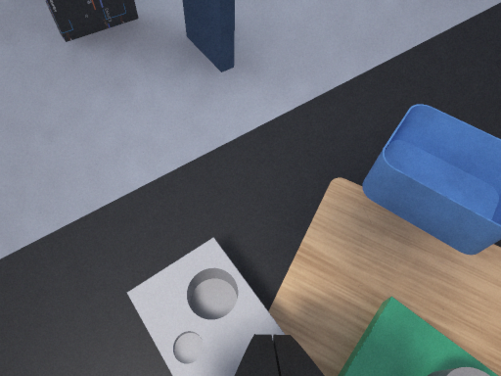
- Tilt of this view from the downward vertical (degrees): 32°
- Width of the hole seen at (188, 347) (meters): 0.02 m
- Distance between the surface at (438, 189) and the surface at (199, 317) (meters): 0.26 m
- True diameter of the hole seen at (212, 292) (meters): 0.03 m
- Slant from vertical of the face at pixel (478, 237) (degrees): 0°
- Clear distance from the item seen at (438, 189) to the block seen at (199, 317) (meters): 0.15 m
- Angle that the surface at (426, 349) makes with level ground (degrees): 0°
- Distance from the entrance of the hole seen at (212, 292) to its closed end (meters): 0.02 m
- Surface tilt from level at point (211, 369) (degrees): 0°
